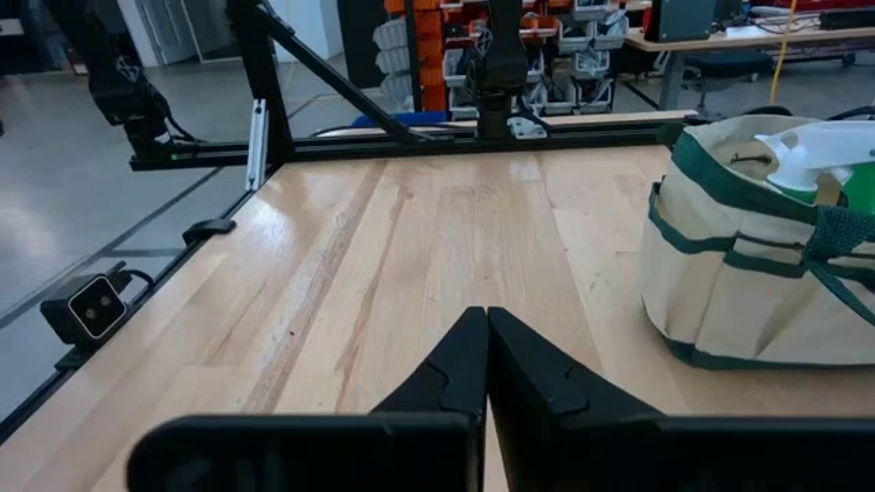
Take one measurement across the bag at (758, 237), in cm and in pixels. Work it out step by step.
True size ≈ 18.7 cm
Endpoints: (758, 115), (758, 365)
Size in the image = 365 - 115 = 250 px
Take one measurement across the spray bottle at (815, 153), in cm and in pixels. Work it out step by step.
True size ≈ 4.4 cm
Endpoints: (815, 123), (815, 196)
Size in the image = 196 - 123 = 73 px
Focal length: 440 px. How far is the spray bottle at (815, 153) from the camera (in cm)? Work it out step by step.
Distance from the camera = focal length × true size / size in the image = 440 × 4.4 / 73 = 26.5 cm
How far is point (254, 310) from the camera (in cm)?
41.2
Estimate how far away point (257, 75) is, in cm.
68.3
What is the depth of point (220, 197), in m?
2.817
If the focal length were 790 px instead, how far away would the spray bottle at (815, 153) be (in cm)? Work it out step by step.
Distance from the camera = focal length × true size / size in the image = 790 × 4.4 / 73 = 47.6 cm
